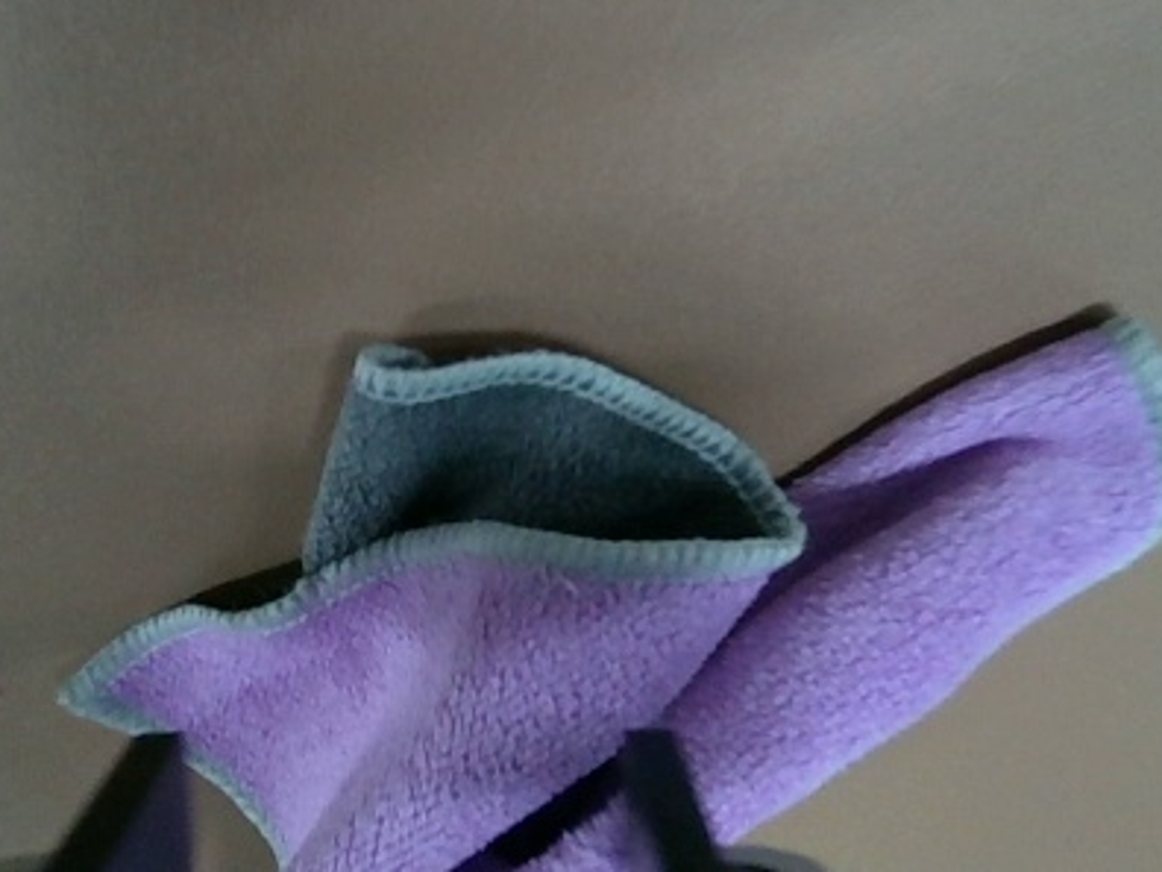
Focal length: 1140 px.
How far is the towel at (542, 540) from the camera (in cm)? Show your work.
Actual size ≈ 9.7 cm
Opposite edges: (380, 348), (774, 814)
Size in the image = sqrt((774 - 380)^2 + (814 - 348)^2) = 610 px
Depth = focal length * actual size / size in the image = 1140 * 9.7 / 610 = 18.1 cm
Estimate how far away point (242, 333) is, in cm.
17.6
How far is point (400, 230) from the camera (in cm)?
16.7
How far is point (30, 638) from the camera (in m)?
0.211
